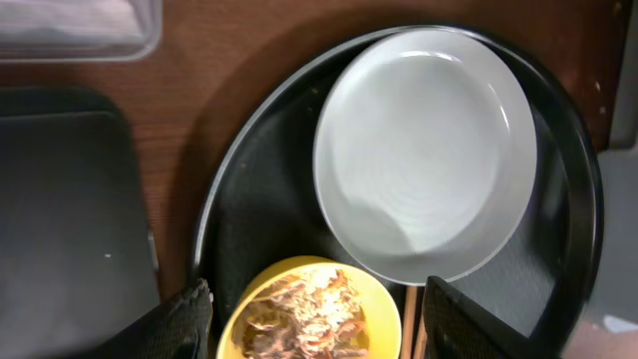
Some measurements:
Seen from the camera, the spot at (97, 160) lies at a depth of twenty centimetres.
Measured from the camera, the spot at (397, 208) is twenty-six centimetres away.
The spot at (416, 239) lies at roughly twenty-six centimetres from the camera.
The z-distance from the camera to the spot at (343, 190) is twenty-four centimetres.
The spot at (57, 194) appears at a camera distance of twenty centimetres.
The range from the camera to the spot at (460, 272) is twenty-six centimetres.
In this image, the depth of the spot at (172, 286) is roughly twenty-two centimetres.
